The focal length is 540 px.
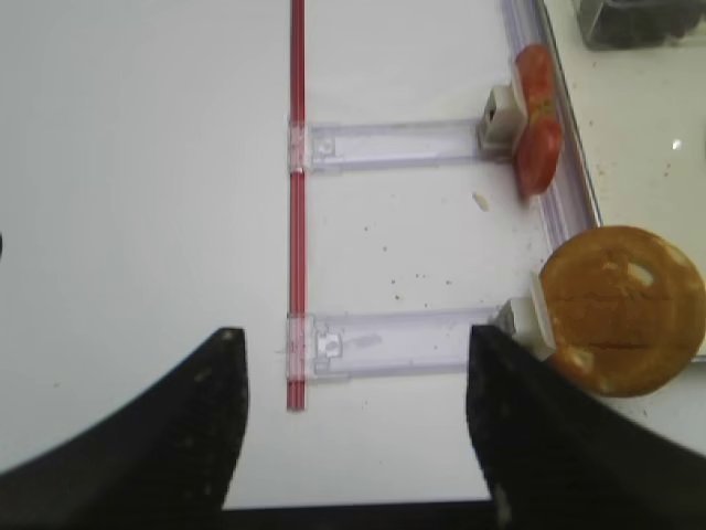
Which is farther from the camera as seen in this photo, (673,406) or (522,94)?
(522,94)

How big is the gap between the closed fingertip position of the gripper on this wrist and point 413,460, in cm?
20.0

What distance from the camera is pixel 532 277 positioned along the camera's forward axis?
0.285 metres

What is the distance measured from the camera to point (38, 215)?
36.5 cm

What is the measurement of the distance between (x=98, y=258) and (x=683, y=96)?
0.418 meters

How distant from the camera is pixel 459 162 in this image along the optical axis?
373 mm

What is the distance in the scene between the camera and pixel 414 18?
42.6 centimetres

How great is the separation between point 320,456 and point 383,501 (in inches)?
1.59

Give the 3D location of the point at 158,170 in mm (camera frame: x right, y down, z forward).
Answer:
(-136, -48, 377)

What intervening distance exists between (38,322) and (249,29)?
261mm

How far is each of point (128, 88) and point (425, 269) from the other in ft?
0.850

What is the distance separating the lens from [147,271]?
347mm

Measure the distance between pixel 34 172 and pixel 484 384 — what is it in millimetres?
382

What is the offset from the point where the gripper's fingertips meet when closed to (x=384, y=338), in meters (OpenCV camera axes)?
(0.017, 0.031, 0.203)

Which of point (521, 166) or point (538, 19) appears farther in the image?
point (538, 19)

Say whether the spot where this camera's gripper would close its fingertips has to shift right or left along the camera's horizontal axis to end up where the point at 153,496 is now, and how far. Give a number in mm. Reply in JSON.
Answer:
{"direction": "left", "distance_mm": 23}

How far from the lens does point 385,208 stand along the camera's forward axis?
36.0 centimetres

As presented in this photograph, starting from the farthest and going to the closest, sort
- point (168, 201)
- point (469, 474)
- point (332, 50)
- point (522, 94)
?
point (332, 50) > point (168, 201) > point (522, 94) > point (469, 474)

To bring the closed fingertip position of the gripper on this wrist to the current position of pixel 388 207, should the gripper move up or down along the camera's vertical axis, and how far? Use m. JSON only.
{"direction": "up", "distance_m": 0.050}

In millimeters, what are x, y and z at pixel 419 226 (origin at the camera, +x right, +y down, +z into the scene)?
(43, -8, 354)

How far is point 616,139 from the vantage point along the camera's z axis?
1.235 ft

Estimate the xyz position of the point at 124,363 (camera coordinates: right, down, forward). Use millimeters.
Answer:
(-137, 73, 323)

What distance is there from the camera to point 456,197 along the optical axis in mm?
362

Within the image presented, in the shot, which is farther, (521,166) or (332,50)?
(332,50)

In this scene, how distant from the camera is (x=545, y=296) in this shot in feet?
1.008

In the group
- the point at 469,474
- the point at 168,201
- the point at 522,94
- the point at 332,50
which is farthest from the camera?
the point at 332,50

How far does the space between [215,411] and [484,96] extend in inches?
13.96
